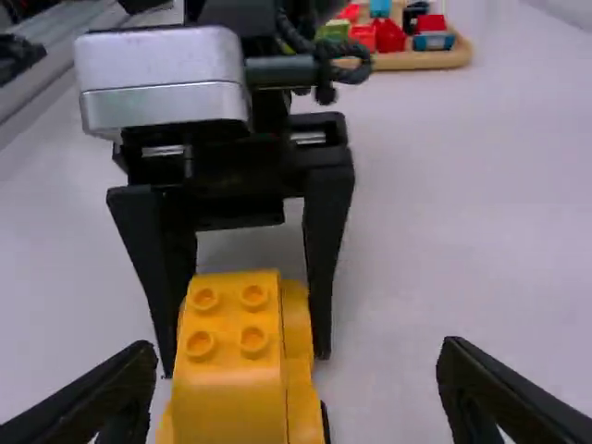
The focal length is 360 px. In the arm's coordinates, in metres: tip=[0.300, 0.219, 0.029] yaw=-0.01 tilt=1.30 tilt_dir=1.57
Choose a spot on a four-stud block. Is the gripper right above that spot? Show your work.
Four-stud block: pixel (236, 324)
Going straight down, the gripper lands at: (304, 415)
Offset right in the picture ≈ -0.021 m
Offset up in the picture ≈ 0.020 m
Picture right, in the arm's axes = (cos(yaw), sin(yaw)) = (cos(-0.01), sin(-0.01)) = (1.000, -0.010)
Picture up, in the arm's axes = (-sin(yaw), cos(yaw)) = (0.010, 1.000)
Move = offset right · picture right + offset up · picture up = -0.021 · (1.000, -0.010) + 0.020 · (0.010, 1.000) = (-0.021, 0.020) m
Goal = tip + move = (0.300, 0.219) + (-0.021, 0.020) = (0.279, 0.239) m
Distance to move = √((-0.021)² + 0.020²) = 0.029 m
Lined up (within 0.02 m)? 0.029 ≥ 0.02, so no
